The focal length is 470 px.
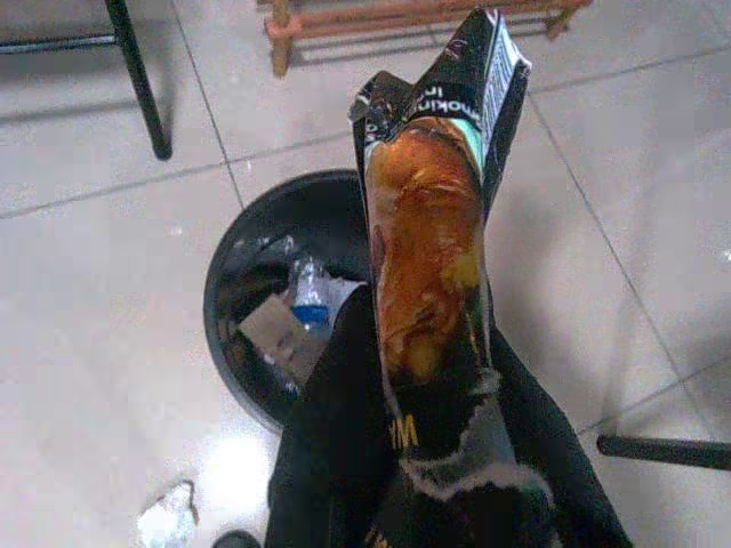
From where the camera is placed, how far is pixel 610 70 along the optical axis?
0.886 meters

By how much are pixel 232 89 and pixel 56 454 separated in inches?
22.01

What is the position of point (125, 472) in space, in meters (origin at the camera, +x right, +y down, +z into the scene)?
(-0.293, 0.239, 0.557)

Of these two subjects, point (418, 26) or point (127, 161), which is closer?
point (127, 161)

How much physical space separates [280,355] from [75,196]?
1.248ft

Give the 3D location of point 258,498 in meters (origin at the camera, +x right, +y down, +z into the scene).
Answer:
(-0.135, 0.278, 0.574)

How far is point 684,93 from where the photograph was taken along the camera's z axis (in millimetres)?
909

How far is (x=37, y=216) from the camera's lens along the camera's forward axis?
0.623 m

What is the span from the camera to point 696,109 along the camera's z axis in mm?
905

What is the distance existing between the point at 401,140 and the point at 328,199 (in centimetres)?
38.8

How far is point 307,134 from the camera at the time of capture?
730 millimetres

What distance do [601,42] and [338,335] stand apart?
41.38 inches

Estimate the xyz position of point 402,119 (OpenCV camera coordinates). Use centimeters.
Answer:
(0.6, -2.7, 8.1)

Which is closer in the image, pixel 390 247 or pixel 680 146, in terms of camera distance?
pixel 390 247

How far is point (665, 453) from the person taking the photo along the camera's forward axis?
57.0 centimetres

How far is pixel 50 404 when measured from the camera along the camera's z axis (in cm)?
56.4

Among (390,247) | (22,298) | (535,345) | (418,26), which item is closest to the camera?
(390,247)

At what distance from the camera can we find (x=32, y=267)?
1.983 ft

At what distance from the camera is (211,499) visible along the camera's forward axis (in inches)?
22.24

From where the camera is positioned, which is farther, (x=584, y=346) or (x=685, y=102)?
(x=685, y=102)

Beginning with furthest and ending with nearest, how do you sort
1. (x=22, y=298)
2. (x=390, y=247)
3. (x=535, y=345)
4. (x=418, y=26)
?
(x=418, y=26)
(x=535, y=345)
(x=22, y=298)
(x=390, y=247)

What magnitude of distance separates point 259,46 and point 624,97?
2.223ft

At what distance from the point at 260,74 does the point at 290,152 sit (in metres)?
0.145
